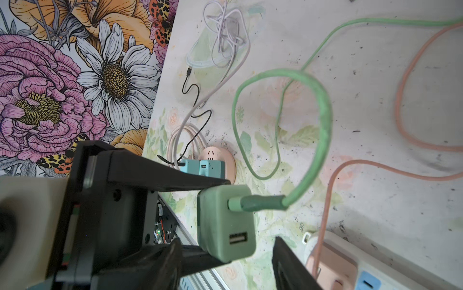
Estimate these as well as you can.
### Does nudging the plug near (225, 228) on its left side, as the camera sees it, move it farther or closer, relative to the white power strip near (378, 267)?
closer

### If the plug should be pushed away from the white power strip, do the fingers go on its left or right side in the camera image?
right

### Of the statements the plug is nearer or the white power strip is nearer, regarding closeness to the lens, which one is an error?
the white power strip is nearer

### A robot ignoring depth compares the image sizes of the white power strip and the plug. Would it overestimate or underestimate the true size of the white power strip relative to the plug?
underestimate

